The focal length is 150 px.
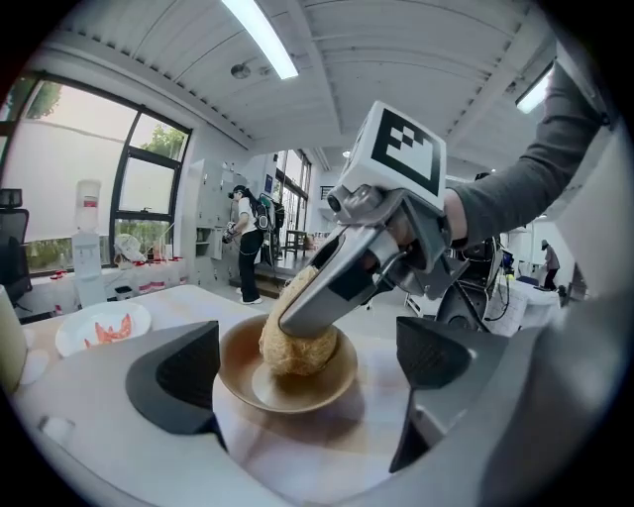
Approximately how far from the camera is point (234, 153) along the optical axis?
240.8 cm

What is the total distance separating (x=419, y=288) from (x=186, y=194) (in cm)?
256.1

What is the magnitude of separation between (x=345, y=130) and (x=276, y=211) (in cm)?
226.2

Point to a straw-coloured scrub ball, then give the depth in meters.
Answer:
(297, 345), 0.122 meters

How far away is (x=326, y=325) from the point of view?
0.118 meters

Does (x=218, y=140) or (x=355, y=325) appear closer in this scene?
(x=355, y=325)

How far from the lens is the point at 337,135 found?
2.172m

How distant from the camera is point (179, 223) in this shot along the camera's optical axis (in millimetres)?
1718

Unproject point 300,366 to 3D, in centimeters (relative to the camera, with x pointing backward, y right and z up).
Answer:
(-12.2, -1.2, -11.1)

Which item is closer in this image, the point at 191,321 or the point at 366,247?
the point at 366,247

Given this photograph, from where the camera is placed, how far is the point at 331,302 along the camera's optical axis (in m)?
0.111

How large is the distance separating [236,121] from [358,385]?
11.259 feet

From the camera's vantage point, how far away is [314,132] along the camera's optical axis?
2.276 m

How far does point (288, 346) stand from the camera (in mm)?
121

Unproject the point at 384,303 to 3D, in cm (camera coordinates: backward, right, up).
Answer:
(-214.7, 112.2, -82.8)

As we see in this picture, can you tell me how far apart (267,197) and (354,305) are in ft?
12.089

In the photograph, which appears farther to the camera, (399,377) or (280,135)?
(280,135)

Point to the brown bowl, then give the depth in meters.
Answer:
(244, 371), 0.111 meters

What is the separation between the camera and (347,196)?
0.139 meters
